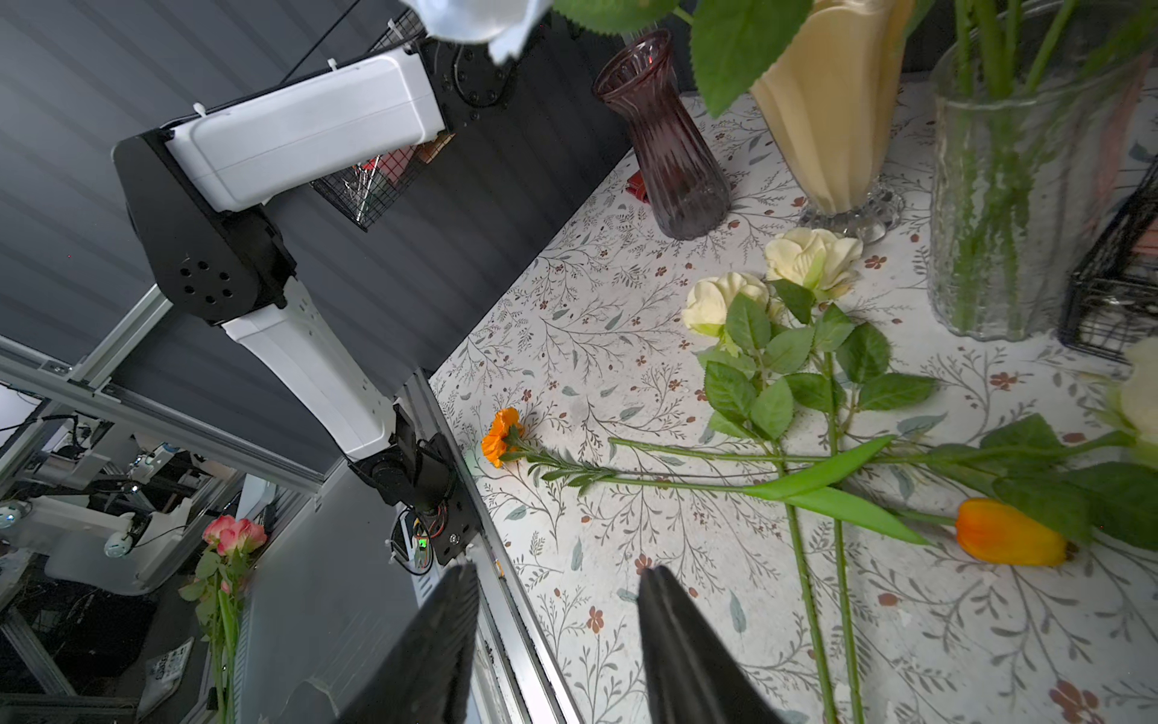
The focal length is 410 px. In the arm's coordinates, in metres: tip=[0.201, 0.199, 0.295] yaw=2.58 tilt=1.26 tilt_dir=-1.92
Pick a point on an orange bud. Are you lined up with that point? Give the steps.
Orange bud: pixel (999, 534)
Spot straight below the gripper: (796, 694)
Gap right in the image ≈ 0.137 m
Gap up in the image ≈ 0.062 m
Image right, in the arm's axes = (cos(yaw), sin(yaw)) = (cos(2.58), sin(2.58)) = (-0.846, 0.533)
Image up, in the arm's axes = (-sin(yaw), cos(yaw)) = (-0.533, -0.846)
Move = gap right * image right + gap up * image up = 0.137 * (-0.846, 0.533) + 0.062 * (-0.533, -0.846) = (-0.149, 0.021) m
Goal = tip + move = (0.201, 0.199) + (-0.149, 0.021) = (0.052, 0.220) m
Length of the move = sqrt((-0.149)^2 + 0.021^2) = 0.150 m
Lined up (within 0.02 m)? 0.150 >= 0.02, so no
